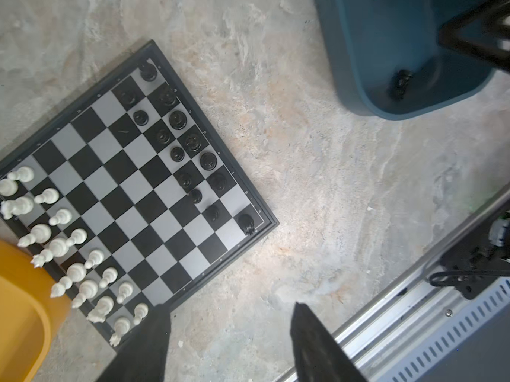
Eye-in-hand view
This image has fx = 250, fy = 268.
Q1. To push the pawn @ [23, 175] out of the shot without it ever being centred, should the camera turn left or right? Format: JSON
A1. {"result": "right"}

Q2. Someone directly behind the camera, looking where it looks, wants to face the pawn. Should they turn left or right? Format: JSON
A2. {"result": "left"}

